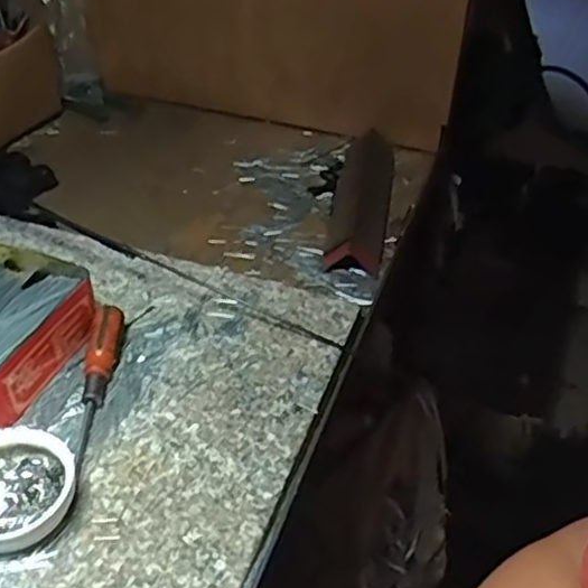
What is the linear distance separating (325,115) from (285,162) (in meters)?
0.100

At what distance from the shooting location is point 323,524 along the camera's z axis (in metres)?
0.941

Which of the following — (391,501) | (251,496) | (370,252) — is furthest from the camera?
(391,501)

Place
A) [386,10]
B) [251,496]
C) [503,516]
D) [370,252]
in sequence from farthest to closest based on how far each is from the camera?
1. [503,516]
2. [386,10]
3. [370,252]
4. [251,496]

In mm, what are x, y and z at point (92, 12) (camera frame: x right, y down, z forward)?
(-242, -338, 868)

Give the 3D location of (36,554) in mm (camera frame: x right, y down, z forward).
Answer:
(-144, 146, 412)

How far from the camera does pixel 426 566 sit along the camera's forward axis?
0.994 metres

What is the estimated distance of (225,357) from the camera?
0.534 meters

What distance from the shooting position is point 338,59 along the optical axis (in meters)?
0.830

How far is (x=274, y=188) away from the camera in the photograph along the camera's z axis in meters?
0.772

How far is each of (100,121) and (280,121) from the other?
22.4cm

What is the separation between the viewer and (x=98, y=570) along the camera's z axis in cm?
40.5

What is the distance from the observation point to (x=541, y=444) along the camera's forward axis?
4.521ft

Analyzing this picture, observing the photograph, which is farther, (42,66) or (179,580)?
(42,66)

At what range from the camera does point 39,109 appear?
870 mm

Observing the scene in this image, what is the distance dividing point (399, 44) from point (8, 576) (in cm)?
63.4

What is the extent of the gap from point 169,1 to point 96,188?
237 millimetres

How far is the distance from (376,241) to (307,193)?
0.115m

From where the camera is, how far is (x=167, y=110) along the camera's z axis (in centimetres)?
91.2

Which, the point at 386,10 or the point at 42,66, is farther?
the point at 42,66

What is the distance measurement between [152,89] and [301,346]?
1.677ft

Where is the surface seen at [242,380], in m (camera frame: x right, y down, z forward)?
(-0.037, 0.062, 0.518)

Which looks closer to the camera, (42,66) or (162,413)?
(162,413)
